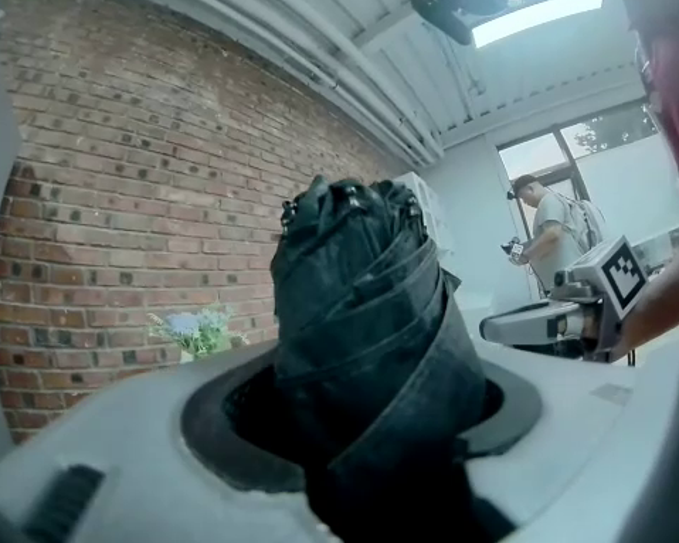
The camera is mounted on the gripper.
sensor-to-point at (x=197, y=142) distance (m): 0.7
the point at (x=416, y=169) distance from viewpoint (m): 2.7
estimated 3D distance, the point at (x=401, y=146) to the point at (x=454, y=267) (m): 1.5
